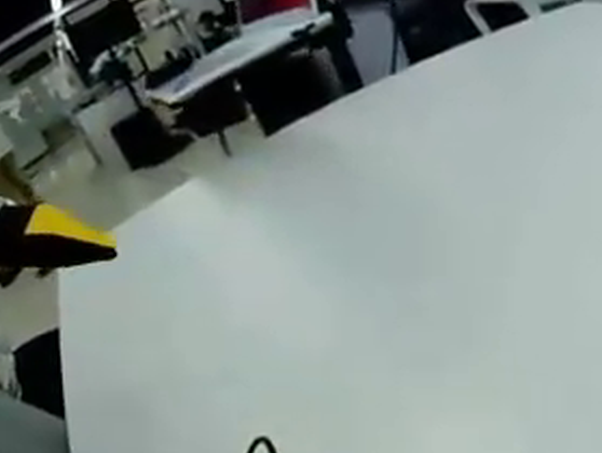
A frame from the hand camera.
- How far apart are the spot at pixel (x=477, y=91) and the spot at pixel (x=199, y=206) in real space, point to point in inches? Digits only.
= 13
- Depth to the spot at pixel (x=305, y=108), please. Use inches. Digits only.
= 90
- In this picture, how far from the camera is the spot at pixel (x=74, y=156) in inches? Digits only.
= 173
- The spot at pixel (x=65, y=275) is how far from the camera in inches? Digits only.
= 18
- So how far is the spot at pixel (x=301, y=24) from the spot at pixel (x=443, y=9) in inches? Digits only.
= 56
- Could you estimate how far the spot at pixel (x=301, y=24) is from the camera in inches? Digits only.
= 23
